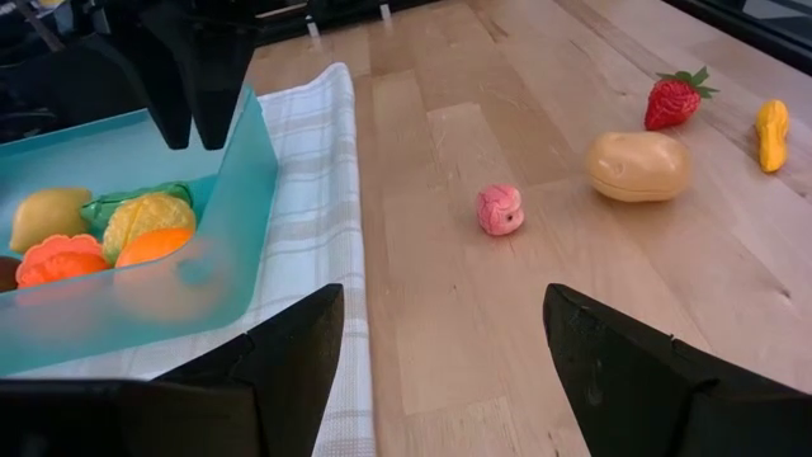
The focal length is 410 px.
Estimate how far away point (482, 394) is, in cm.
18.4
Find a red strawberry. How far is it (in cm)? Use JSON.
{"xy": [678, 94], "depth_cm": 27.3}
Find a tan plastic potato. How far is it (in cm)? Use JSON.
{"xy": [638, 163], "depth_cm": 22.4}
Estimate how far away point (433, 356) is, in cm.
20.2
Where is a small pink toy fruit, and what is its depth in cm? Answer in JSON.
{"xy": [500, 213], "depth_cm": 23.9}
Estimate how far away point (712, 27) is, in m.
0.388
